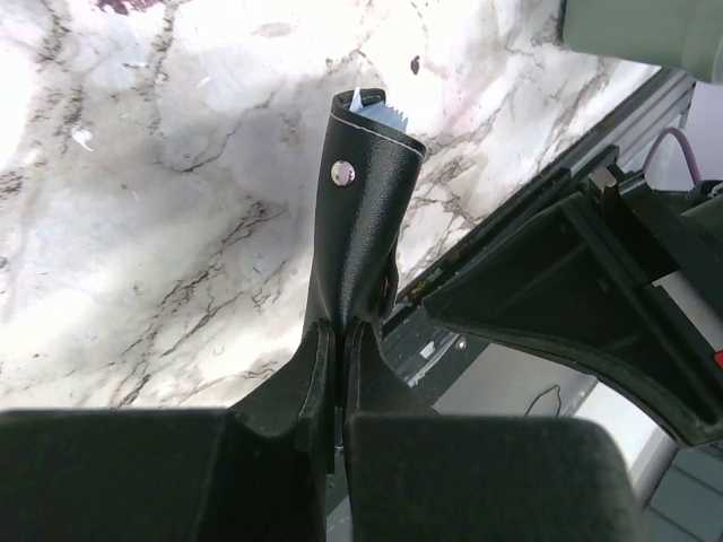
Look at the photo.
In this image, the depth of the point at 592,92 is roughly 40.7 cm.
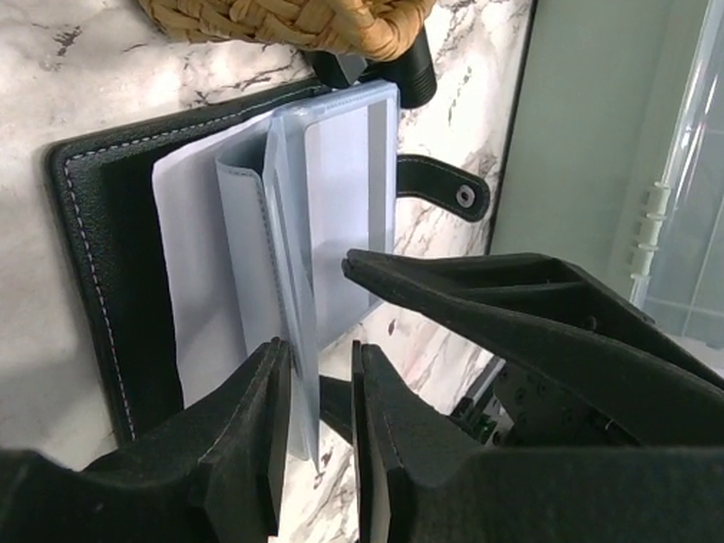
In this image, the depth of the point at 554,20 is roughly 39.6 cm.
